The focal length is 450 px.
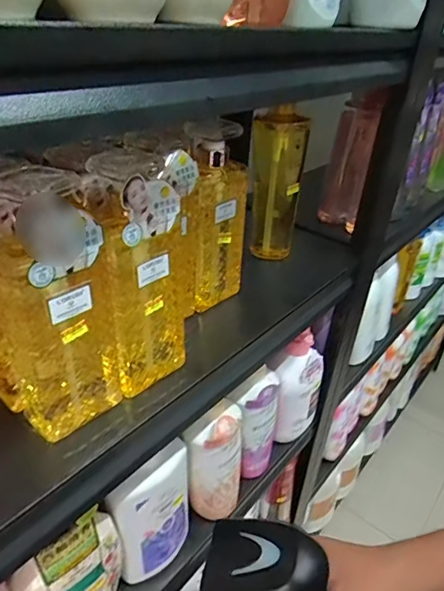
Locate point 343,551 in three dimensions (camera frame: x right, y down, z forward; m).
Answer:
(0.109, 0.231, 0.409)

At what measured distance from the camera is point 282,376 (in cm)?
72.6

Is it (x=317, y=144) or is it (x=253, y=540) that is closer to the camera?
(x=253, y=540)

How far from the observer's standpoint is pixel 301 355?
74.7 cm

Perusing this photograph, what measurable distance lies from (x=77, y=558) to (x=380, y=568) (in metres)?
0.30

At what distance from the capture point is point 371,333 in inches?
40.36

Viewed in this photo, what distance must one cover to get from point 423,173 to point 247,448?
0.61 meters

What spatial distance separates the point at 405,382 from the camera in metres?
1.90

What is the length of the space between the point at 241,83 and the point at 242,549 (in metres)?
0.37

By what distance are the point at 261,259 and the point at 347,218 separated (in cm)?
22.8

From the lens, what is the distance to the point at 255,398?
25.61 inches

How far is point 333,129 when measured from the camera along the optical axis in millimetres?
888

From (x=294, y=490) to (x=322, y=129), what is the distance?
770 millimetres

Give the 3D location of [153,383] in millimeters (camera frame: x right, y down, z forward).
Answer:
(-67, 86, 443)

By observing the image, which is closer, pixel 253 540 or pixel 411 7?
pixel 253 540

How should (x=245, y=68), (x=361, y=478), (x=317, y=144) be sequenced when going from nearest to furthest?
(x=245, y=68), (x=317, y=144), (x=361, y=478)

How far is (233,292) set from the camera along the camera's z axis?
23.35 inches

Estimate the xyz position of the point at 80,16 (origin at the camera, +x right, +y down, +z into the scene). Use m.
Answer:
(-0.078, -0.155, 0.251)

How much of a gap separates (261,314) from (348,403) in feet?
2.41

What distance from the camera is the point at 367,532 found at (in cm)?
159.3

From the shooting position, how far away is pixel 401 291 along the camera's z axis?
1.20 meters

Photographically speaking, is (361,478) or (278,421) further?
(361,478)

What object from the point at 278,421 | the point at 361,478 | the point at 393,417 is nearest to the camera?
the point at 278,421
